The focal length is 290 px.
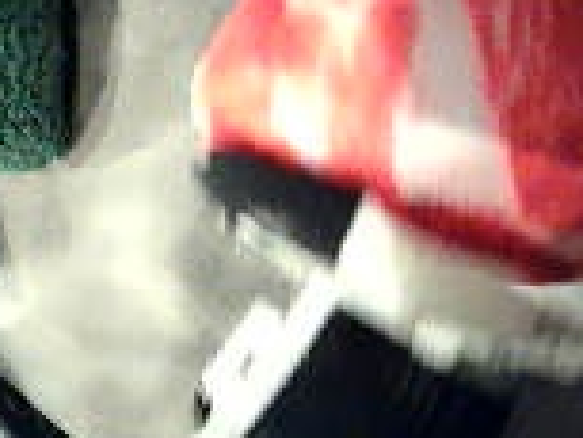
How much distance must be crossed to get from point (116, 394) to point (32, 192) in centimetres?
17.3

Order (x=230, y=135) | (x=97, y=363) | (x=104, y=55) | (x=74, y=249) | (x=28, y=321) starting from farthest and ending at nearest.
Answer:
(x=28, y=321) > (x=97, y=363) > (x=74, y=249) > (x=104, y=55) > (x=230, y=135)

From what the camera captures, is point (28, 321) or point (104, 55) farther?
point (28, 321)

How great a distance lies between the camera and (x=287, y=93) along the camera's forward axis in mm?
39

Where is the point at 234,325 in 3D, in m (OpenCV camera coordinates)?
(-0.025, 0.050, 0.128)

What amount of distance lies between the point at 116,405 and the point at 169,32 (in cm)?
27.3

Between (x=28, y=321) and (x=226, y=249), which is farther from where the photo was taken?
(x=28, y=321)

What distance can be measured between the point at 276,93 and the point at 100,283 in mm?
168

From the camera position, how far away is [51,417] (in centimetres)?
27.8

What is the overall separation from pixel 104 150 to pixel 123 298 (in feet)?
0.286

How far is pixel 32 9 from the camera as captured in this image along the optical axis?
6.8 cm

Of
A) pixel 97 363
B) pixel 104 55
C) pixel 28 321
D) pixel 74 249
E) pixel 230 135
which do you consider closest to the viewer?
pixel 230 135

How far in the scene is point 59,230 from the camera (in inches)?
5.91

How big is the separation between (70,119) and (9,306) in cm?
26.8

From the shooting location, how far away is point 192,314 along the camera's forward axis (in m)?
0.133

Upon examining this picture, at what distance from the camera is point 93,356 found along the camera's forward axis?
176 millimetres

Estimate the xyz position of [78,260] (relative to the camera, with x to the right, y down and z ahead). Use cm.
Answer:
(-13.5, 3.1, 15.1)

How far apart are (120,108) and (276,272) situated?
10.6cm

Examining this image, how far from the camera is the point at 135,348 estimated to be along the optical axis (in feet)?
0.509

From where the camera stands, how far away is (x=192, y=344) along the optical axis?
0.139 m

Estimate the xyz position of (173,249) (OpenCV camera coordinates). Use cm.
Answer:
(-5.4, 1.5, 12.6)

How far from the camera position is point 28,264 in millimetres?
176

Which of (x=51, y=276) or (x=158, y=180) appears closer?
(x=158, y=180)
